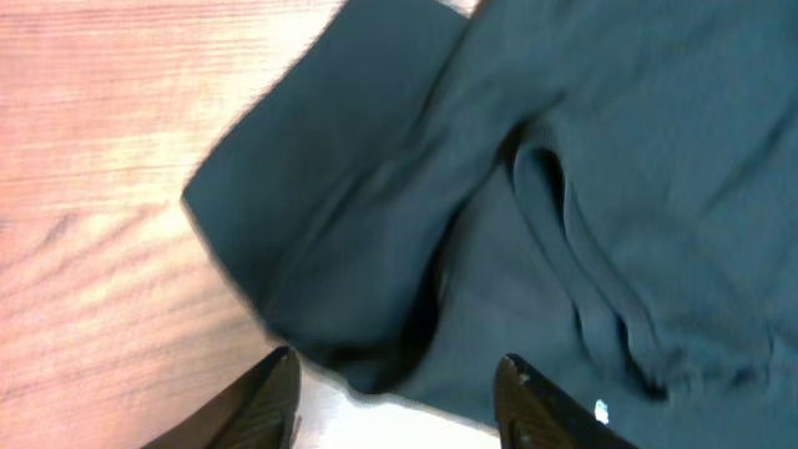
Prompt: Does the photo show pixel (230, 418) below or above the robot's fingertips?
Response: Below.

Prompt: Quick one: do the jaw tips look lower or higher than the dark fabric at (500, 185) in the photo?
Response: Lower.

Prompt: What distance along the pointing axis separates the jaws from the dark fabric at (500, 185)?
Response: Around 12 centimeters.

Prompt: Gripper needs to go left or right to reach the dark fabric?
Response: Right.

